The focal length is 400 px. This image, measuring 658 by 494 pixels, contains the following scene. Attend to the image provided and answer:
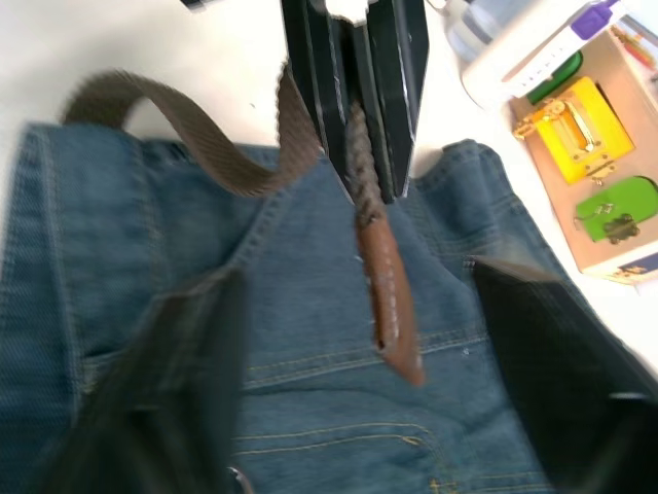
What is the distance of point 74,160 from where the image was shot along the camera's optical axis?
18.1 centimetres

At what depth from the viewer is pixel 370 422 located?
0.220 metres

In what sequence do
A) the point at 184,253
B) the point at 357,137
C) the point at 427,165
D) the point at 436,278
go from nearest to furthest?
the point at 357,137
the point at 184,253
the point at 436,278
the point at 427,165

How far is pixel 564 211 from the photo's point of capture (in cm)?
50.9

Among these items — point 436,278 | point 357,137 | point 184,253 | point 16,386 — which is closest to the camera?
point 357,137

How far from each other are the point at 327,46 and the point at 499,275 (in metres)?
0.068

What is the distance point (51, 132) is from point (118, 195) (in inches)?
1.49

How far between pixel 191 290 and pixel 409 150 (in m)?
0.062

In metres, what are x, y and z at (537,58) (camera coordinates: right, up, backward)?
(0.251, 0.219, -0.477)

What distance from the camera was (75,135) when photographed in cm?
18.5

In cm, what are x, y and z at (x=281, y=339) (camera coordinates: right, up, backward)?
(-2.5, -5.2, -21.6)

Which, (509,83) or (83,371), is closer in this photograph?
(83,371)

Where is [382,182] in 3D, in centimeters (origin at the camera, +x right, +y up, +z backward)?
(1.4, 1.5, -10.3)

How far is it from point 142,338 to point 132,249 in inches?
5.53

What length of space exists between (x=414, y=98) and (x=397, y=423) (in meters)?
0.190

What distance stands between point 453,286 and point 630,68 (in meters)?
0.392

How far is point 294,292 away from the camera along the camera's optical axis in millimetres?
235

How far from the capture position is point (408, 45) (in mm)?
98

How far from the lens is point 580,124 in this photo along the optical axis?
1.620ft

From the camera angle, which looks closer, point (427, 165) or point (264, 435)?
point (264, 435)

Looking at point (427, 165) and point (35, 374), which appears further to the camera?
point (427, 165)

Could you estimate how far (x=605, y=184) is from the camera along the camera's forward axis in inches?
18.82

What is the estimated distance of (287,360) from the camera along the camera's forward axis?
21.2cm
